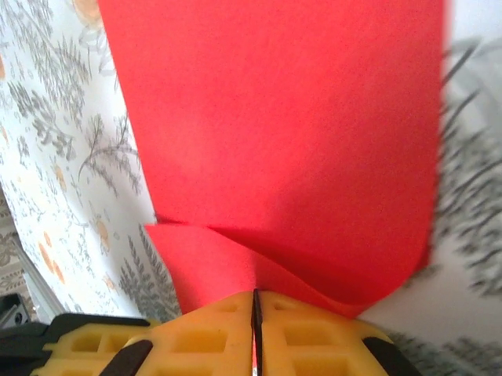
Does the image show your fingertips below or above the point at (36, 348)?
Above.
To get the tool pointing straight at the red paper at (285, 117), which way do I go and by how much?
0.6 cm right; 5.8 cm up.
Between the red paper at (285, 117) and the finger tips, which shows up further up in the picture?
The red paper at (285, 117).
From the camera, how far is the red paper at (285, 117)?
6.6 cm.
